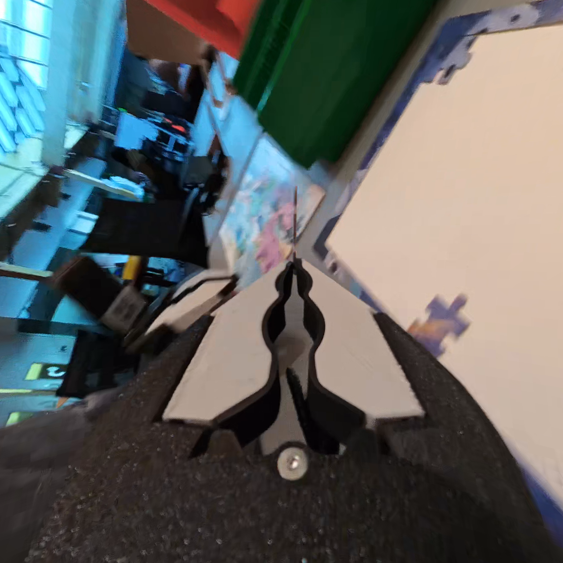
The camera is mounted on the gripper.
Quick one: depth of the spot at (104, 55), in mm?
Close to 5116 millimeters.
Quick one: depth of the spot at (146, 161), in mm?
Close to 3688 millimeters.
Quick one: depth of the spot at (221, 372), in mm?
Close to 74 millimeters.
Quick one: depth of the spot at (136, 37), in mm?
Close to 852 millimeters.
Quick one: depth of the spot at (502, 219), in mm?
Close to 149 millimeters.
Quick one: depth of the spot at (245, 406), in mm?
Close to 66 millimeters.
